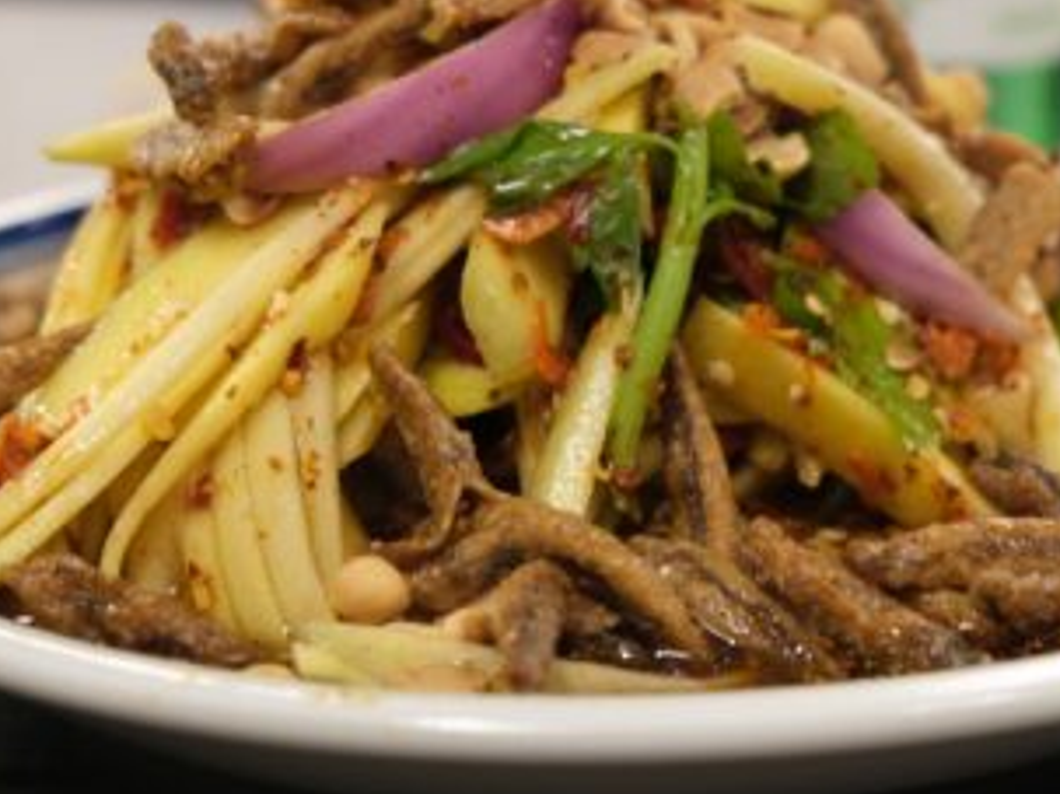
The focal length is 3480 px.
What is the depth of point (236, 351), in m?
0.473
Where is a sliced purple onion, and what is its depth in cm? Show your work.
Pixel: (428, 106)
Opposite edges: (246, 187), (582, 22)
Size in pixels = sqrt((582 - 246)**2 + (187 - 22)**2) = 374 px
Actual size ~ 5.2 cm
Distance = focal length * actual size / size in pixels = 3480 * 5.2 / 374 = 48.4 cm
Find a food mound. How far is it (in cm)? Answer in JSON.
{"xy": [564, 351], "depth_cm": 47.7}
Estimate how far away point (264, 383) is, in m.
0.470
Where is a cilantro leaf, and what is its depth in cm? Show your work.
Pixel: (561, 169)
Opposite edges: (474, 141), (645, 229)
Size in pixels = sqrt((645 - 474)**2 + (229 - 141)**2) = 192 px
Actual size ~ 2.6 cm
Distance = focal length * actual size / size in pixels = 3480 * 2.6 / 192 = 47.1 cm
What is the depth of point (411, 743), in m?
0.395
